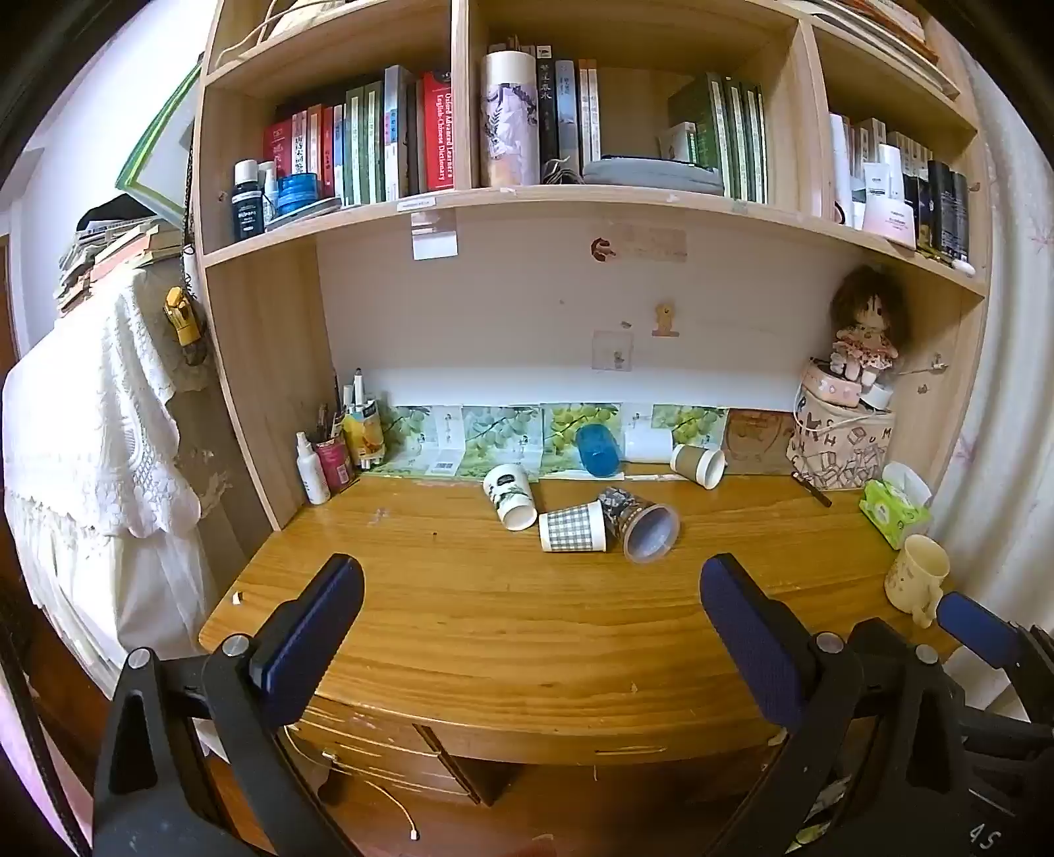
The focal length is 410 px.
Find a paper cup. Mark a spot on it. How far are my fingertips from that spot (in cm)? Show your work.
Where the fingertips would meet: pixel (527, 546), depth ≈ 13.1 cm
Paper cup: pixel (506, 486), depth ≈ 61.5 cm
Forward = object depth - fingertip depth = 61.5 - 13.1 = 48.4 cm
Right of the fingertips ≈ -3.2 cm
Down from the fingertips ≈ 3.5 cm
Straight-line distance = sqrt(forward^2 + right^2 + down^2) = sqrt(48.4^2 + (-3.2)^2 + 3.5^2) = 48.6 cm
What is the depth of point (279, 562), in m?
0.53
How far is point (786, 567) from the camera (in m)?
0.49
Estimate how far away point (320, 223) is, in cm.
36.2
